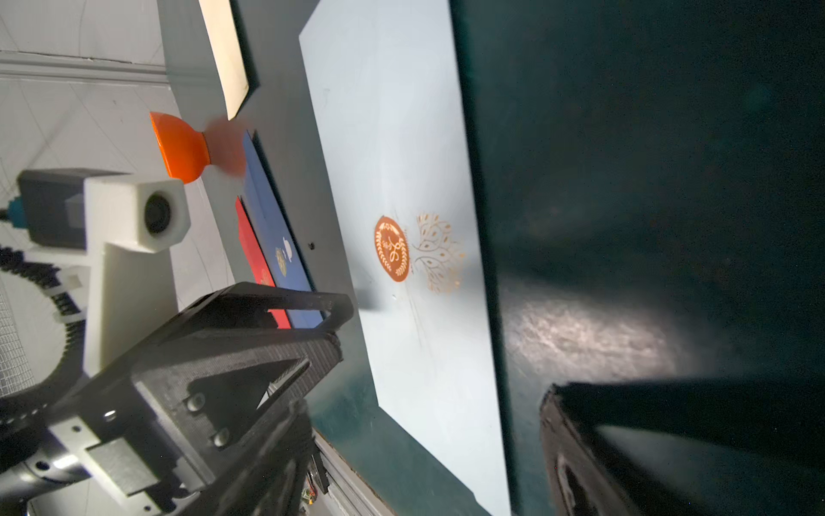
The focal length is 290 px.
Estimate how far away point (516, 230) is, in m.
0.090
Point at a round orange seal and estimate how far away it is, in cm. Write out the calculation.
Pixel: (391, 241)
Opposite edges: (383, 217), (400, 281)
Apparent span = √((400 − 383)² + (281 − 217)²) = 66 px
Actual span ≈ 3.1 cm
Distance from the camera = focal length × actual span ÷ apparent span = 290 × 3.1 ÷ 66 = 13.6 cm
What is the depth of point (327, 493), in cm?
41.6
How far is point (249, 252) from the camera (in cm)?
41.5
